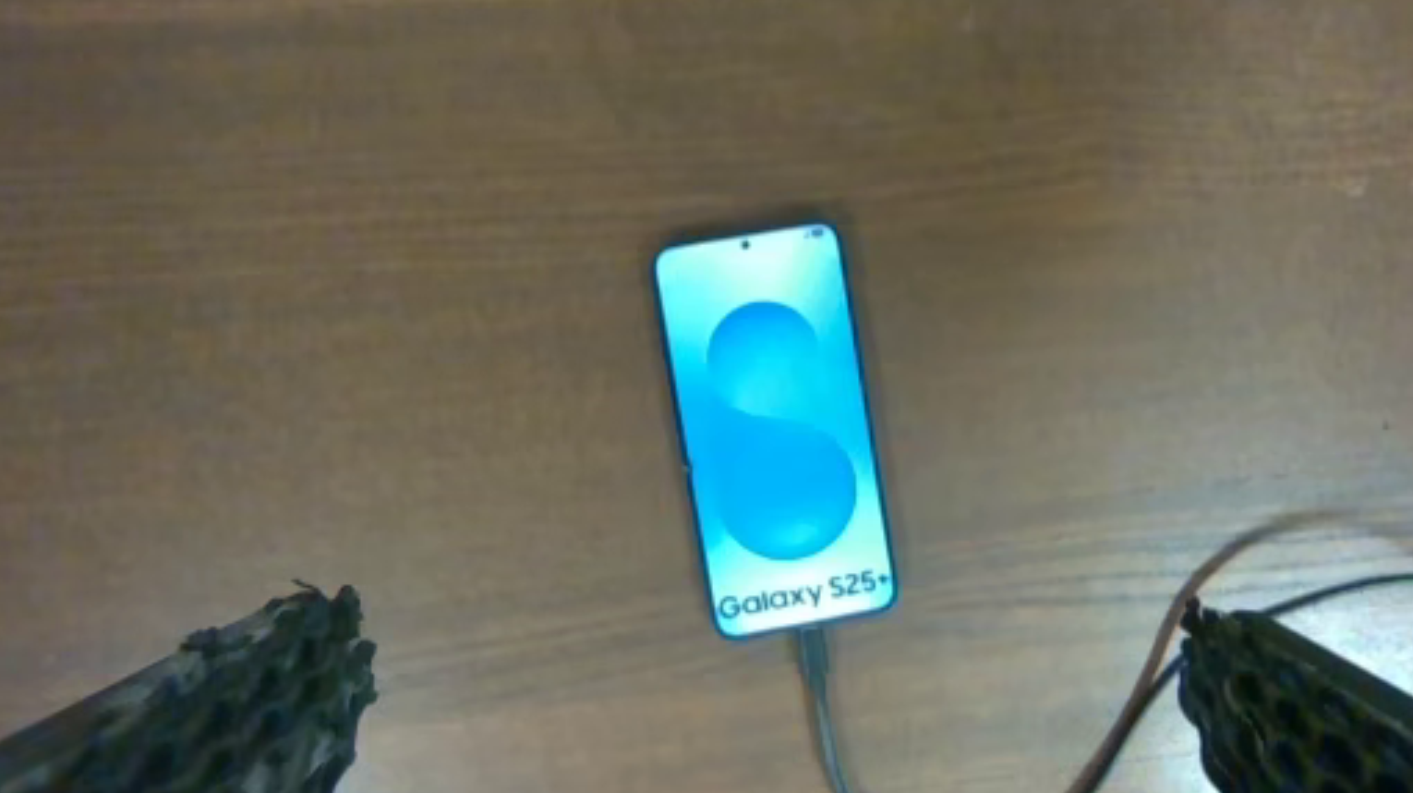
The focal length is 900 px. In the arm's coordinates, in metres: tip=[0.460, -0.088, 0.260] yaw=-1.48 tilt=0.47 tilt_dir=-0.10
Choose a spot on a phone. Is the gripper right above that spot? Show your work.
Phone: pixel (752, 289)
Going straight down, the gripper lands at: (726, 419)
Gap right in the picture: about 0.010 m
Gap up in the picture: about 0.051 m
Picture right, in the arm's axes = (cos(yaw), sin(yaw)) = (cos(-1.48), sin(-1.48)) = (0.091, -0.996)
Picture up, in the arm's axes = (-sin(yaw), cos(yaw)) = (0.996, 0.091)
Move = gap right * picture right + gap up * picture up = 0.010 * (0.091, -0.996) + 0.051 * (0.996, 0.091) = (0.052, -0.005) m
Goal = tip + move = (0.460, -0.088) + (0.052, -0.005) = (0.512, -0.093) m
Length of the move = sqrt(0.052^2 + (-0.005)^2) = 0.052 m
Lined up (within 0.02 m)? 0.052 >= 0.02, so no
